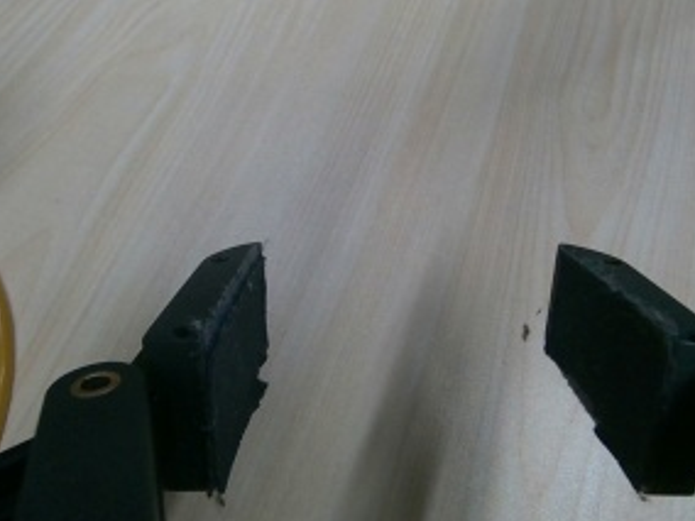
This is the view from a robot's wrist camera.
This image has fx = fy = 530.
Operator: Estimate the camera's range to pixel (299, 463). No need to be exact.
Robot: 0.15 m.
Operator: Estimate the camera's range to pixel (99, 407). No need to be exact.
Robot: 0.07 m.
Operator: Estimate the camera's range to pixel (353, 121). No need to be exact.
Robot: 0.20 m.
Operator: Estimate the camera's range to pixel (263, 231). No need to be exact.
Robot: 0.18 m.
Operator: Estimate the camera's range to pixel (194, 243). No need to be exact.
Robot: 0.18 m.
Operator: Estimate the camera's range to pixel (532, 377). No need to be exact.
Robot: 0.15 m.
